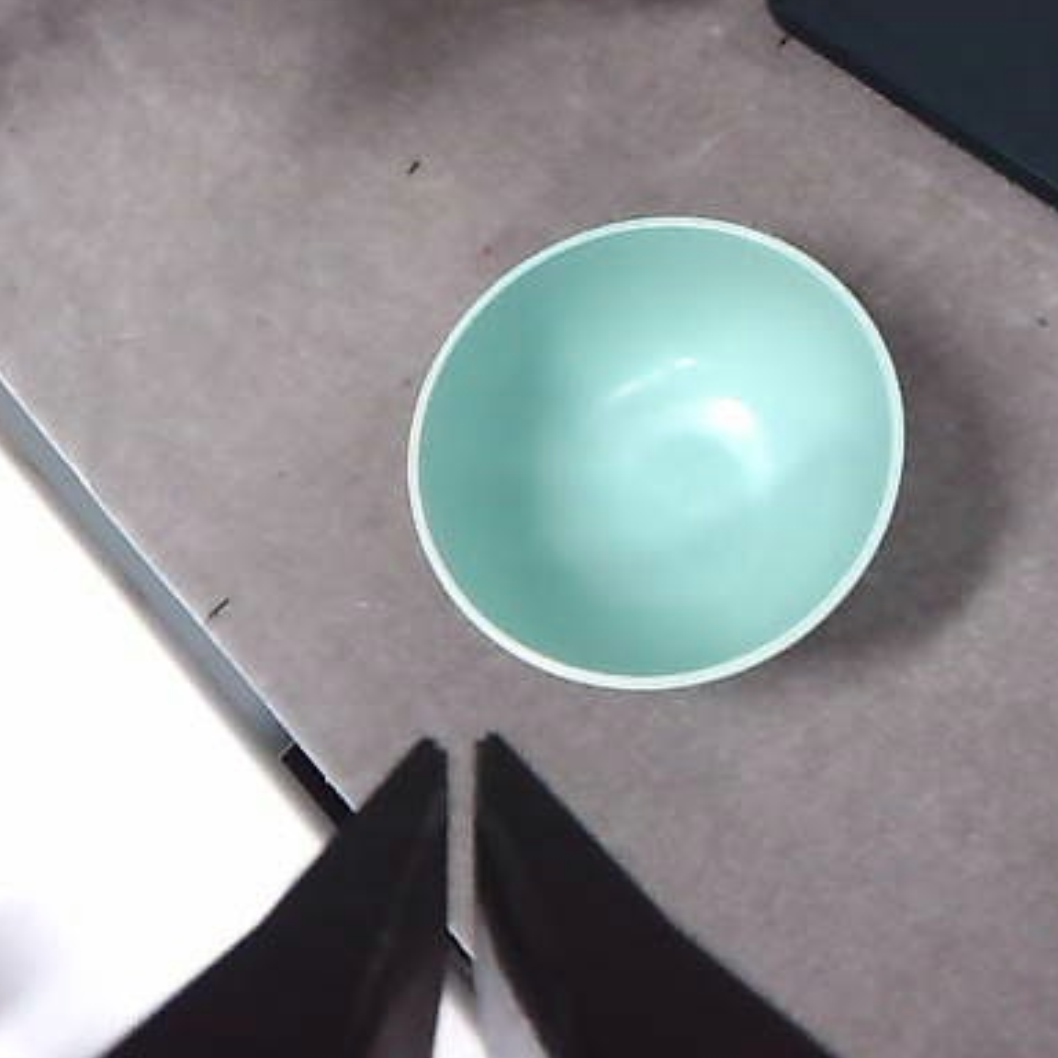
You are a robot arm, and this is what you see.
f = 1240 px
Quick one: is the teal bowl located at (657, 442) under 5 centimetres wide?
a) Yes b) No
b
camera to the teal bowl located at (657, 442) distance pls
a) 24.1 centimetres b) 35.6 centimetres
b
